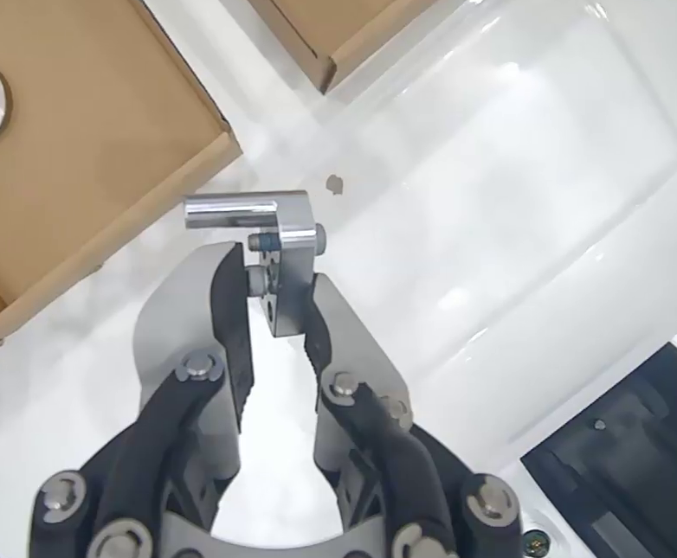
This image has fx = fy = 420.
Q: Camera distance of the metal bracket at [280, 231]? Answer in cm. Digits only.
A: 11.9
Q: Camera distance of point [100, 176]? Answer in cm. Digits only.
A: 24.8
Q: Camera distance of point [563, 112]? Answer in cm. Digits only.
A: 30.8
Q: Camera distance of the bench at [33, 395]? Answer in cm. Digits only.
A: 26.9
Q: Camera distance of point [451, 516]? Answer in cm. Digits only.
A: 7.7
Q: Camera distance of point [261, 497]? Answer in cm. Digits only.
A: 33.5
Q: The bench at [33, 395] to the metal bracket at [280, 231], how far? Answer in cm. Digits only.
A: 27.8
